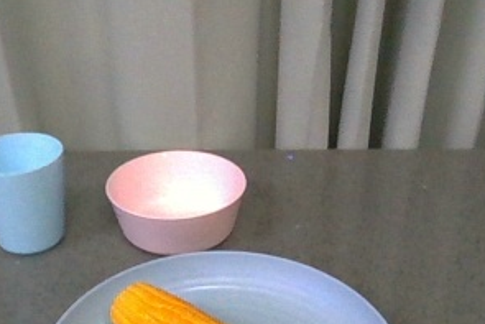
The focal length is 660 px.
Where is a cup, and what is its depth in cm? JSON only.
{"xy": [28, 186], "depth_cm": 50.5}
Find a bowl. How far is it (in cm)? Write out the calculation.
Pixel: (175, 199)
Endpoints: (114, 208), (242, 194)
Apparent size = sqrt((242 - 114)^2 + (208 - 194)^2) = 129 px
True size ≈ 10.7 cm
Depth = focal length * true size / apparent size = 660 * 10.7 / 129 = 54.7 cm
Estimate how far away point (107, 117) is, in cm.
71.9
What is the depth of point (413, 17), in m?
0.631
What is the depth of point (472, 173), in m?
0.664
